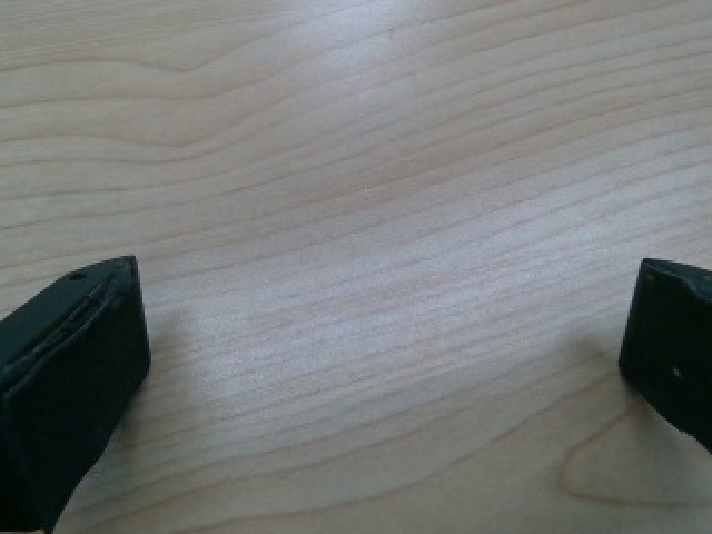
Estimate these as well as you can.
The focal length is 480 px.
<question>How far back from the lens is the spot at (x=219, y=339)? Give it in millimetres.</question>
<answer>The z-distance from the camera to the spot at (x=219, y=339) is 97 millimetres.</answer>
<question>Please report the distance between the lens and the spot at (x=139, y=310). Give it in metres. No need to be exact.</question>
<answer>The camera is separated from the spot at (x=139, y=310) by 0.08 metres.</answer>
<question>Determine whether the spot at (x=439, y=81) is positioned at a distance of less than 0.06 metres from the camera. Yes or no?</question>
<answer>no</answer>
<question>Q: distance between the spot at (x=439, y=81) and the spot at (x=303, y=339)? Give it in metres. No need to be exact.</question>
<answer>The distance of the spot at (x=439, y=81) from the spot at (x=303, y=339) is about 0.08 metres.</answer>
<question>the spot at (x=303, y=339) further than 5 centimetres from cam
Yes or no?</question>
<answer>yes</answer>
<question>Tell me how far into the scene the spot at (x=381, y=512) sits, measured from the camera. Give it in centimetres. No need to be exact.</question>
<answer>The estimated depth of the spot at (x=381, y=512) from the camera is 9 centimetres.</answer>
